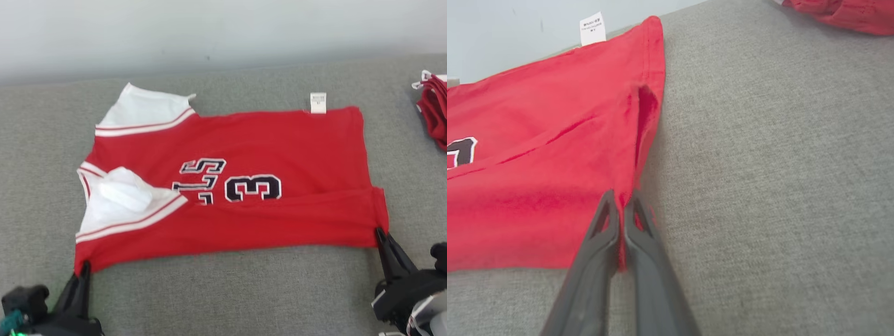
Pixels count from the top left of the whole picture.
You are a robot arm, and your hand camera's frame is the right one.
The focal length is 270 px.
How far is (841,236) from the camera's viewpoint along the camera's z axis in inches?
4.59

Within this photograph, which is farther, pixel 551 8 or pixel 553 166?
pixel 551 8

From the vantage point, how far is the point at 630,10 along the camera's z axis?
48.9 centimetres

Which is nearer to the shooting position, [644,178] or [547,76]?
[644,178]

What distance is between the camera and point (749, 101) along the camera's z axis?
0.18 metres

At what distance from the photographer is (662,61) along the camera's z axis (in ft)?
0.77

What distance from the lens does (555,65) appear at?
0.882ft

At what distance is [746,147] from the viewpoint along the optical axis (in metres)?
0.15

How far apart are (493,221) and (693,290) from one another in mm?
119

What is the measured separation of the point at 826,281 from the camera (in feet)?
0.35

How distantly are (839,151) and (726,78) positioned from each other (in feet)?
0.30

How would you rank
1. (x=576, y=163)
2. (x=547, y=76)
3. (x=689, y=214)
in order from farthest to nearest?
(x=547, y=76) → (x=576, y=163) → (x=689, y=214)

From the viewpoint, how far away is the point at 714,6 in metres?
0.32

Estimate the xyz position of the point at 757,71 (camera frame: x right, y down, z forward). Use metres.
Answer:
(0.059, -0.066, 0.201)

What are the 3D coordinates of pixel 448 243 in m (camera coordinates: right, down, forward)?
(-0.130, 0.044, 0.138)

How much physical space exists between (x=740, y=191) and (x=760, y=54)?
125 mm

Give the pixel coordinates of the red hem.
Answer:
(602, 252)

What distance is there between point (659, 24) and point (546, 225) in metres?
0.22
